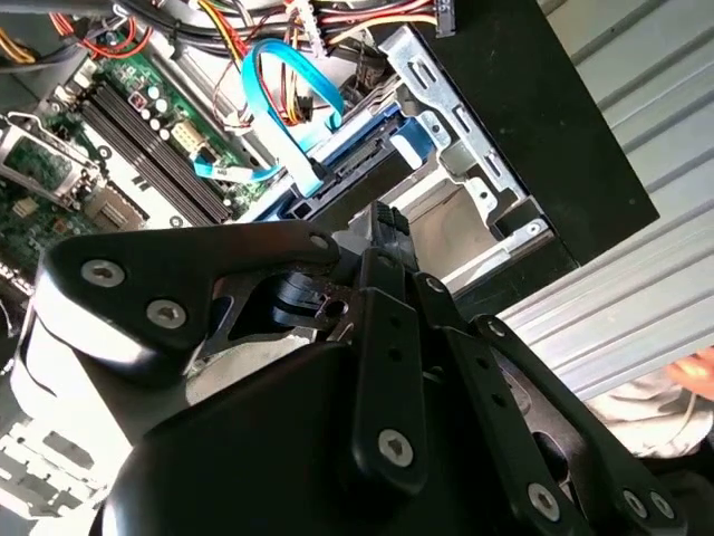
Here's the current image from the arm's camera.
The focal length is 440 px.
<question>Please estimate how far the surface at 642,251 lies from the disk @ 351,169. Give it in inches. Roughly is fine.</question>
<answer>12 inches</answer>
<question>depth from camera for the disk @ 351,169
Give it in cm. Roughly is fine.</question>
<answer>20 centimeters</answer>
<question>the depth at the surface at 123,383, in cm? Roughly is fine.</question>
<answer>7 centimeters</answer>
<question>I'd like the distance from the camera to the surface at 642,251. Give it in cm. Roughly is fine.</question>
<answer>37 centimeters</answer>
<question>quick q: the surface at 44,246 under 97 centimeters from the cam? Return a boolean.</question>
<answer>true</answer>
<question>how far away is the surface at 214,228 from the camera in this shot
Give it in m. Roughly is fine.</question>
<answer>0.10 meters</answer>
